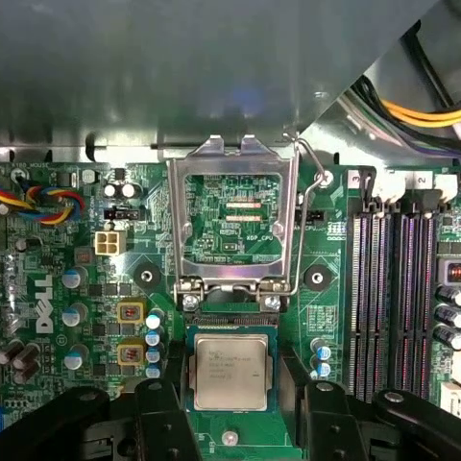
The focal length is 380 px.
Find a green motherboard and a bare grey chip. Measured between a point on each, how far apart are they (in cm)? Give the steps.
Green motherboard: at (50, 266), depth ≈ 16.8 cm
Bare grey chip: at (231, 364), depth ≈ 15.6 cm
Gap in the image plane ≈ 8.9 cm
Depth gap = 16.8 - 15.6 = 1.2 cm
Straight-line distance = √(gap in the image plane² + depth gap²) = √(8.9² + 1.2²) = 9.0 cm
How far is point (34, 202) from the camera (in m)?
0.156
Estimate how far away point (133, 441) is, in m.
0.098
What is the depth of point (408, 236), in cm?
16.1
